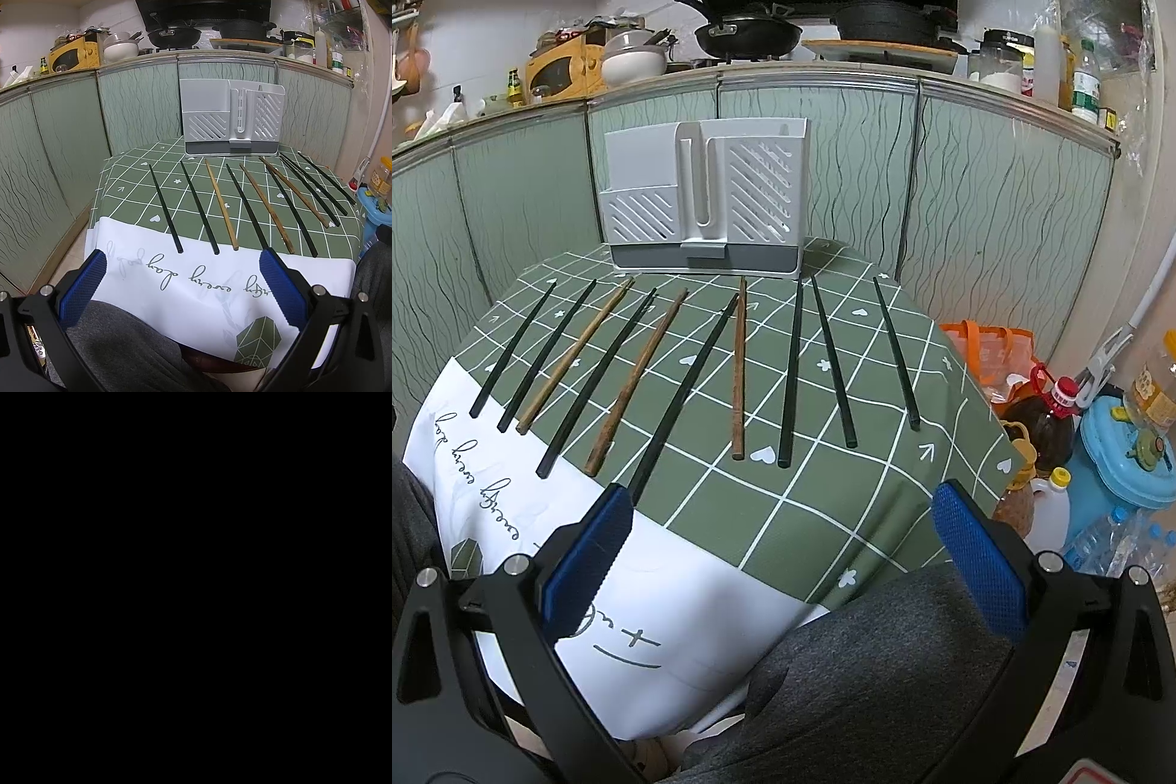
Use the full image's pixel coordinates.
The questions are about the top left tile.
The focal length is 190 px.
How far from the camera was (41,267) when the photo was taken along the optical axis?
529 millimetres

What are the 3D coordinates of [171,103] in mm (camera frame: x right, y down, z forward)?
(-111, -452, 817)

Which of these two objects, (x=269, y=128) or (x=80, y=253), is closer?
(x=269, y=128)

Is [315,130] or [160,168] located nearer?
[160,168]

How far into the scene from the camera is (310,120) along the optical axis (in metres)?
0.732

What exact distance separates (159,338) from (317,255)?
0.746ft

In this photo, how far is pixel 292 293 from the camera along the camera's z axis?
6.9cm

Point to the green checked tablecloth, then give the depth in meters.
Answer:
[134,193], 0.325 meters

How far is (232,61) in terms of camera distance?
2.146 feet

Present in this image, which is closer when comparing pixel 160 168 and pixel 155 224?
pixel 155 224

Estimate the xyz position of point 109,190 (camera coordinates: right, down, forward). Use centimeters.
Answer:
(-16.5, -1.1, 32.7)

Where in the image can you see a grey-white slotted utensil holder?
[232, 117]

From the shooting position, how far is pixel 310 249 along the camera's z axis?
21.9 cm

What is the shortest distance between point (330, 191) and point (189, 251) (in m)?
0.328

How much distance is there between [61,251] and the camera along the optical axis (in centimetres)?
66.4

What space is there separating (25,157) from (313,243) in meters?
0.842

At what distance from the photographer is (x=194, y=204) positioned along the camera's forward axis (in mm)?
298

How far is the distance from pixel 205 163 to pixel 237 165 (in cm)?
7.2

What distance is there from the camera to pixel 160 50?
0.902 meters
